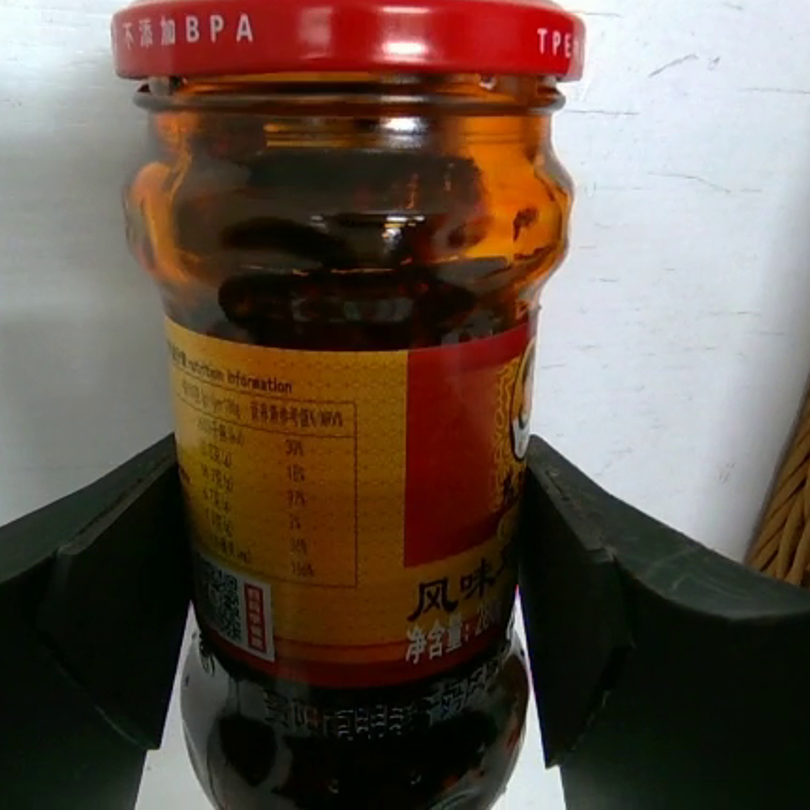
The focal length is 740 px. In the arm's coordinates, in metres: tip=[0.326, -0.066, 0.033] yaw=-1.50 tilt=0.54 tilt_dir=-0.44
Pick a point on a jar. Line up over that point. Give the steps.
Jar: at (346, 200)
Going straight down, the gripper lands at: (357, 449)
Error right in the picture: about -0.012 m
Error up in the picture: about 0.060 m
Picture right, in the arm's axes = (cos(yaw), sin(yaw)) = (cos(-1.50), sin(-1.50)) = (0.071, -0.997)
Picture up, in the arm's axes = (-sin(yaw), cos(yaw)) = (0.997, 0.071)
Move = error right * picture right + error up * picture up = -0.012 * (0.071, -0.997) + 0.060 * (0.997, 0.071) = (0.059, 0.016) m
Goal = tip + move = (0.326, -0.066) + (0.059, 0.016) = (0.385, -0.050) m
Distance to move = sqrt(0.059^2 + 0.016^2) = 0.061 m
Lined up before moving (within 0.02 m)? 0.061 >= 0.02, so no
